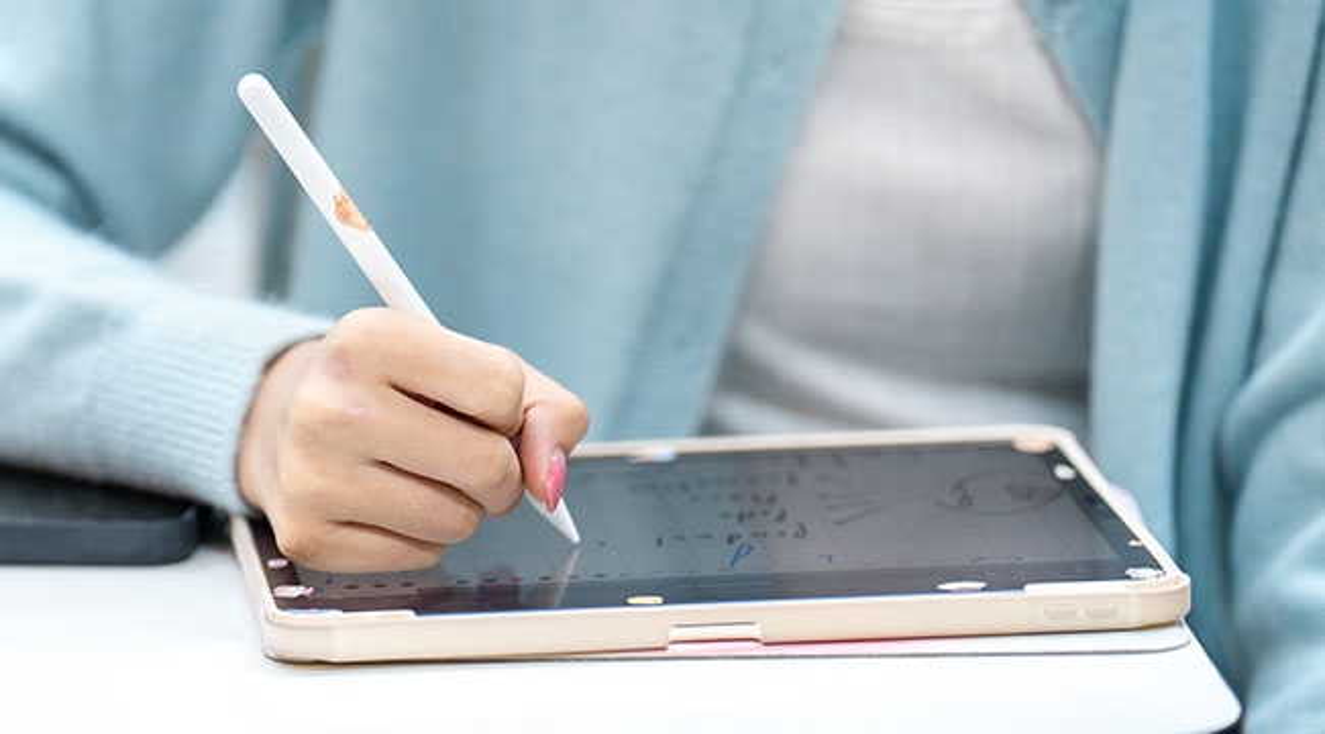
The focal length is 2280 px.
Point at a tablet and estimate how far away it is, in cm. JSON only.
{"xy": [755, 557], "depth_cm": 63.4}
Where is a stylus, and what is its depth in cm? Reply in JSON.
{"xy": [349, 225], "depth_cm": 62.3}
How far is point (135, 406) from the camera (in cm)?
71.3
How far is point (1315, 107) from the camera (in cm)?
78.7
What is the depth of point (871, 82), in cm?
83.9
